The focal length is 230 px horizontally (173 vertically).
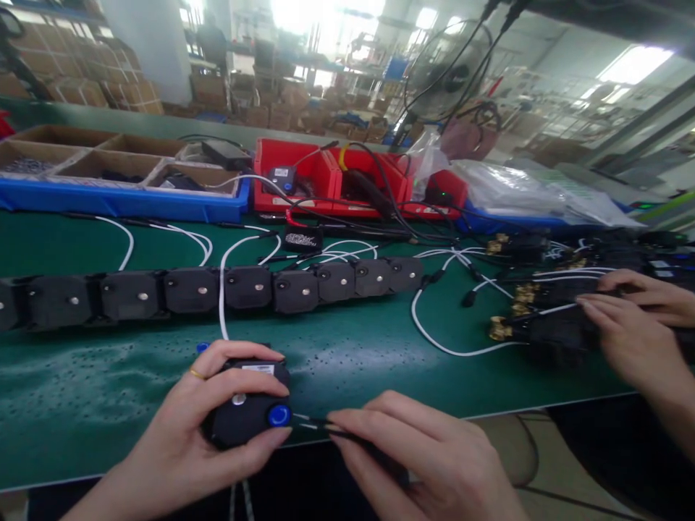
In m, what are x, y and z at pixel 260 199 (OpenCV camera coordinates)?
(-0.164, -0.153, 0.413)

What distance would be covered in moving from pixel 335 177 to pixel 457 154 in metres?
0.85

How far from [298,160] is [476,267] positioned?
19.53 inches

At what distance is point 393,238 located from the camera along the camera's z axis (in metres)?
0.50

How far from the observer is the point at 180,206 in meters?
0.34

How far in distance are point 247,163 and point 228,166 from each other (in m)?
0.04

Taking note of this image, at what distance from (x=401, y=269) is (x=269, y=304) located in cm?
18.8

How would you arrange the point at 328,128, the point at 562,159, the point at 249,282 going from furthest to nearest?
the point at 328,128
the point at 562,159
the point at 249,282

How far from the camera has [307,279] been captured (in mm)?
267

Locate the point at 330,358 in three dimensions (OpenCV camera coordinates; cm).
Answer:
(-2.2, 15.7, 27.6)

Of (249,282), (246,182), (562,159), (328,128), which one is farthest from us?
(328,128)

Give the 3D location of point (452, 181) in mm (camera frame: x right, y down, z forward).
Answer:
(248, -257, 621)

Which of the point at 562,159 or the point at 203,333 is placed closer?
the point at 203,333

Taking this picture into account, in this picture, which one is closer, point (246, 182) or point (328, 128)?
point (246, 182)

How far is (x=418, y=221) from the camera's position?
1.831ft

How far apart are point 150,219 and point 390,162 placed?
54.4cm

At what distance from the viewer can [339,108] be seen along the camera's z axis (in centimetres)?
378.9

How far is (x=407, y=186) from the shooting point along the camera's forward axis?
52.8 centimetres

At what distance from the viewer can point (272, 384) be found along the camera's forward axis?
15.3 centimetres

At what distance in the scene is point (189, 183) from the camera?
0.35 m

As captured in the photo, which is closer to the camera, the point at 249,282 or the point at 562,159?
the point at 249,282

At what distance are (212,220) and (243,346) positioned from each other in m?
0.33

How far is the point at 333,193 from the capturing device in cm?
46.2
